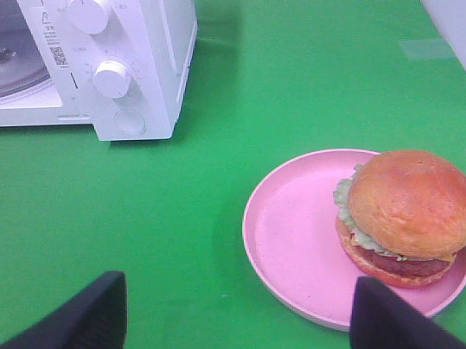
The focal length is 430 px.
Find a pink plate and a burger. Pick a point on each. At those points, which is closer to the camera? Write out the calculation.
Pink plate: pixel (298, 237), depth ~ 43.1 cm
Burger: pixel (406, 216), depth ~ 33.5 cm
Comparison: 33.5 < 43.1
Answer: burger
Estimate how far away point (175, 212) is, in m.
0.469
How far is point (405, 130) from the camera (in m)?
0.538
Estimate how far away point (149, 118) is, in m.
0.506
